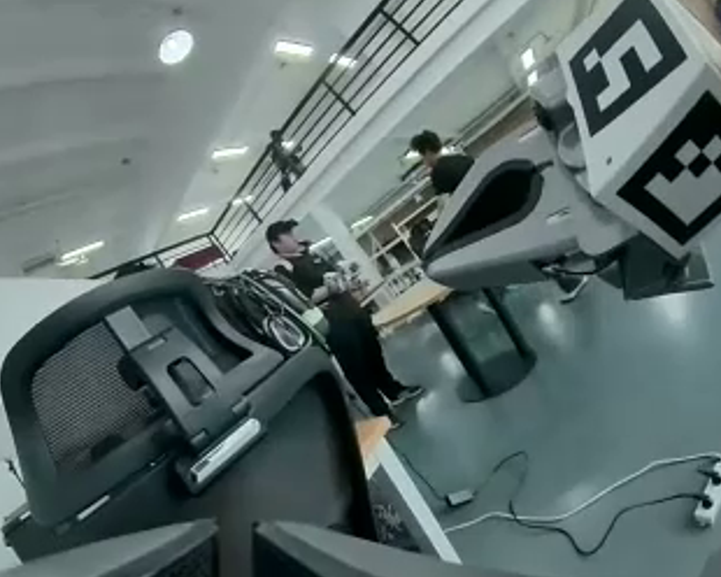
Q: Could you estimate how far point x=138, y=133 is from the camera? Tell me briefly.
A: Around 18.8 feet.
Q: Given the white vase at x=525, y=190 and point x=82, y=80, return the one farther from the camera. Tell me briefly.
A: This image doesn't seem to have a white vase in it.
